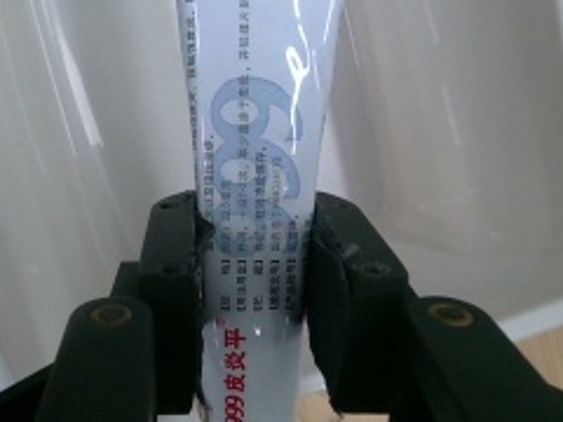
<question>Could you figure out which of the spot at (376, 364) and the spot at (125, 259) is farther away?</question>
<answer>the spot at (125, 259)</answer>
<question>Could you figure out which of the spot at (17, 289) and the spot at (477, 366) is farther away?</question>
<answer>the spot at (17, 289)</answer>
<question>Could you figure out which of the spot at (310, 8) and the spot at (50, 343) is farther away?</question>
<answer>the spot at (50, 343)</answer>
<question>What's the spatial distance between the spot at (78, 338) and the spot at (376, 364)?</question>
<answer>4.5 centimetres</answer>
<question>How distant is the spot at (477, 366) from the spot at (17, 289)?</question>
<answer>23.7 centimetres</answer>
